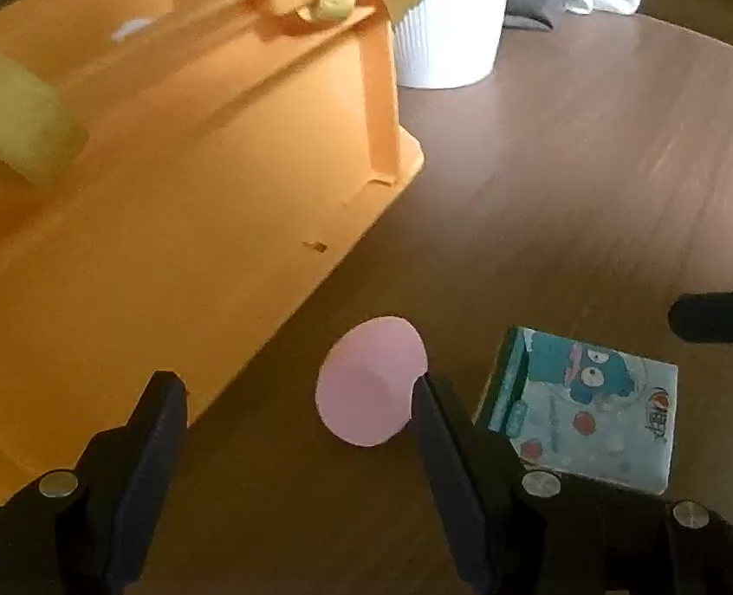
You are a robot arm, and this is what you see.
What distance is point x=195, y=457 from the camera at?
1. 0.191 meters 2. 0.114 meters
1
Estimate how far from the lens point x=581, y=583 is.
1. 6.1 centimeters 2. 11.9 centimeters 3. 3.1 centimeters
1
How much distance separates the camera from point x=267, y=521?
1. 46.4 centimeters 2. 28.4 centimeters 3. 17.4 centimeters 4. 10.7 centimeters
3
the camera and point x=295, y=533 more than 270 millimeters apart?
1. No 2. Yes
1
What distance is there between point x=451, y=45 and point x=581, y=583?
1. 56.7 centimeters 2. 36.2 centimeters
2
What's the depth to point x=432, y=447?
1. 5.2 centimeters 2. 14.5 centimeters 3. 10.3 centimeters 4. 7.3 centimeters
3
